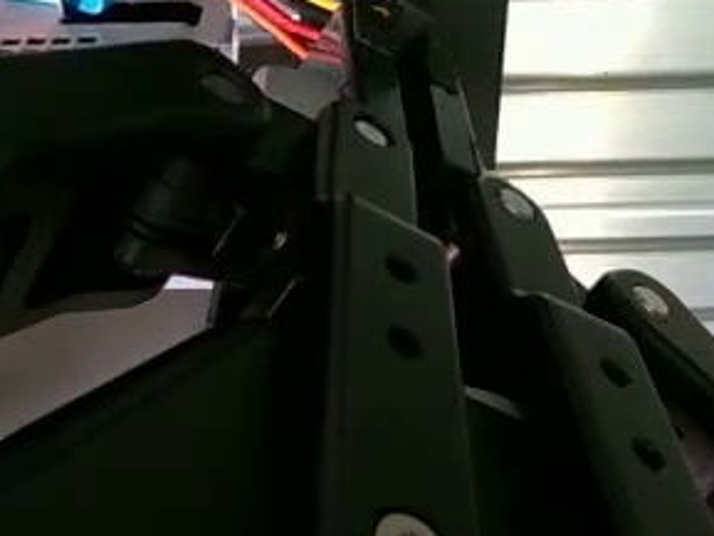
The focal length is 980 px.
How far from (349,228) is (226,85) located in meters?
0.030

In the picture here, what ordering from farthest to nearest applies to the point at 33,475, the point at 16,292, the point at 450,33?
the point at 450,33 > the point at 16,292 > the point at 33,475

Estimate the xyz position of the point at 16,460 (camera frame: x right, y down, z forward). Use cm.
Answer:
(-2.3, 1.3, 6.7)

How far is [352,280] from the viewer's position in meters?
0.090

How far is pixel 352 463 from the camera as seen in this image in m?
0.072

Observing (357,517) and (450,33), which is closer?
(357,517)

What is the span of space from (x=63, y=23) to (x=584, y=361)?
0.191m

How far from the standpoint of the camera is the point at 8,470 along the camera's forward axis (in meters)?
0.066

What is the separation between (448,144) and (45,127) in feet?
0.197

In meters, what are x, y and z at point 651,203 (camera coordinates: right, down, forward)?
(0.122, -0.027, 0.412)

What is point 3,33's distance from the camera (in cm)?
24.2

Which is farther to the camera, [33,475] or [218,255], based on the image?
[218,255]

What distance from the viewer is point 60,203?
98mm

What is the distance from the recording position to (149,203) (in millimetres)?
110

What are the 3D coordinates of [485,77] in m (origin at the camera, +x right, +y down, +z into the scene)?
(0.023, -0.035, 0.176)

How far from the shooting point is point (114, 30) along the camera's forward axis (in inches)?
9.58

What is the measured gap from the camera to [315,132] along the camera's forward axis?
121mm

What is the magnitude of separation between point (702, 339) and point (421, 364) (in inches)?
2.01

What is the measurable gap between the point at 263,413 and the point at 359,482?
0.045 feet

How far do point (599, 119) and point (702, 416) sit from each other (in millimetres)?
288

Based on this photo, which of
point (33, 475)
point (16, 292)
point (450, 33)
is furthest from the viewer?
point (450, 33)

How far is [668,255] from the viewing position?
429 millimetres
